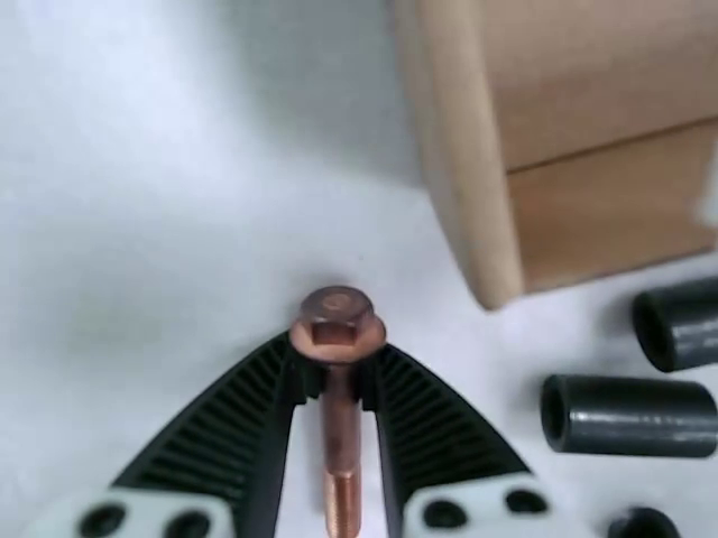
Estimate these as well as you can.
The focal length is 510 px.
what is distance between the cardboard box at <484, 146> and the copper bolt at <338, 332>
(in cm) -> Roughly 6.2 centimeters in a straight line.
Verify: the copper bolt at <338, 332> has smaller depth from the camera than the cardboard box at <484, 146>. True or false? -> False.
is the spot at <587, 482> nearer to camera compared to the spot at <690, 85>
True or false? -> False.
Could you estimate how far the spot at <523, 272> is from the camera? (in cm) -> The spot at <523, 272> sits about 6.0 centimeters away.
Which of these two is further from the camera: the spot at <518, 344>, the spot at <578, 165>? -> The spot at <518, 344> is the farther one.
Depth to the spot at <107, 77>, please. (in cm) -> Depth: 10.0 centimeters.
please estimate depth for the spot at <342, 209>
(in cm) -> 11.0 centimeters or so.
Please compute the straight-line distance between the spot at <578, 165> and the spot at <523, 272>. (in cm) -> It's about 4.8 centimeters.
